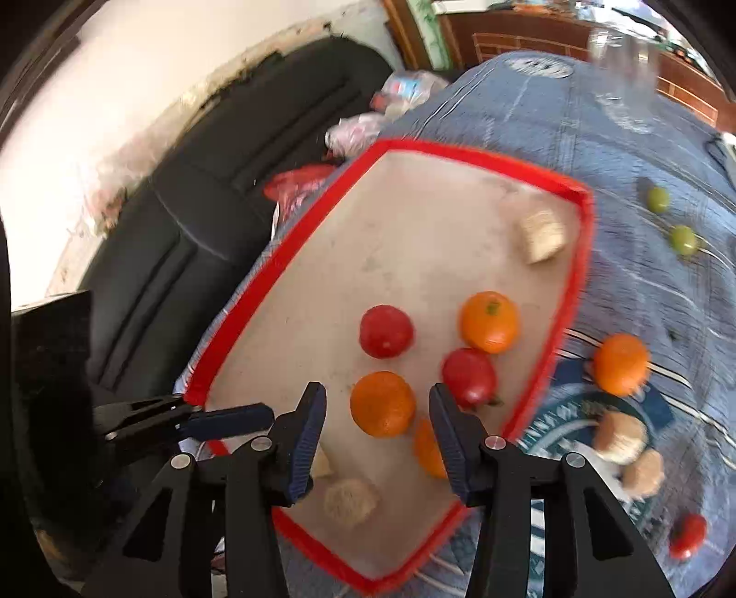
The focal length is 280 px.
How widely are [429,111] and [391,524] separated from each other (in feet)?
1.40

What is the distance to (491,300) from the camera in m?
0.14

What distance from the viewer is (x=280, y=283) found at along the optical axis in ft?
0.75

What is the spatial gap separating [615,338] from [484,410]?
8.8 cm

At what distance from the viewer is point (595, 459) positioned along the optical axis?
11.0 centimetres

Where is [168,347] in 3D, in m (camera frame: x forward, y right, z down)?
(0.757, -0.692, 0.104)

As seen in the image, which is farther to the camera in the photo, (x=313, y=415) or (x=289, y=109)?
(x=289, y=109)

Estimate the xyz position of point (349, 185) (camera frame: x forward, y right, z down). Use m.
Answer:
(0.241, -0.024, -0.121)

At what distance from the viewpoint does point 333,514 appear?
121mm

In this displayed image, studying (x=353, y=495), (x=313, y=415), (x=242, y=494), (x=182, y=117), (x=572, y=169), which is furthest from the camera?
(x=182, y=117)

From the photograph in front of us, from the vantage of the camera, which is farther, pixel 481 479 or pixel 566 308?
pixel 566 308

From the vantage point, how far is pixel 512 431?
0.12 m

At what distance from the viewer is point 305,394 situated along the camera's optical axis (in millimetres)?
105

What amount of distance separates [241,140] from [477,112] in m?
0.76

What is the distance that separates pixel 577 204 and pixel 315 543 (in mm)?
295

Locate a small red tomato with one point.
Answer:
(688, 534)

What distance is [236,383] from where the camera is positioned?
20.6cm

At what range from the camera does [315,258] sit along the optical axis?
0.23m
